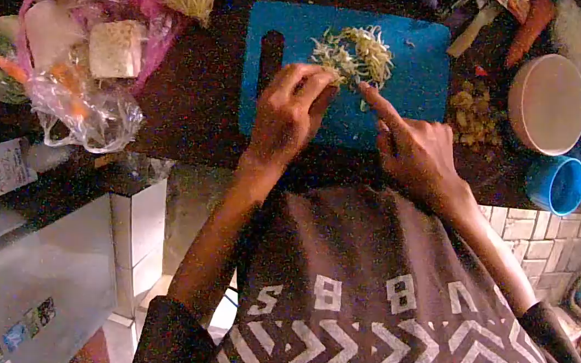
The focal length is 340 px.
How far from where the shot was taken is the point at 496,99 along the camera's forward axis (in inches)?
17.41

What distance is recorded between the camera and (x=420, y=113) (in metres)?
0.458

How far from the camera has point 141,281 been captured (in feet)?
4.344

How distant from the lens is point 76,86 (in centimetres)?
40.5

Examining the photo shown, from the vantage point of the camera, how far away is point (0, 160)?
2.537 feet

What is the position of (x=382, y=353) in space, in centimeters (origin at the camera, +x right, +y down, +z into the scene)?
(6.0, 11.4, 19.4)

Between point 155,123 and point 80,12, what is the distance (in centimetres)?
21.0

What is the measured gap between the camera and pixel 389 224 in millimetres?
336

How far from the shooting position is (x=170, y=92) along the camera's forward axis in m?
0.454

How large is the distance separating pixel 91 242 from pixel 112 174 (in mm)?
265

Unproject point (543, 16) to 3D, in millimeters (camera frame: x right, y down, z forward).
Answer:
(429, -253, 393)

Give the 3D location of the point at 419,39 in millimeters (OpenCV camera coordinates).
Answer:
(188, -197, 429)

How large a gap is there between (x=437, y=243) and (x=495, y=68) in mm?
305

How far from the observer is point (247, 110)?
465 millimetres

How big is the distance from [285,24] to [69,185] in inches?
37.19

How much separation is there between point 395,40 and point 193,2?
286 millimetres

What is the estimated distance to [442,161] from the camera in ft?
1.258
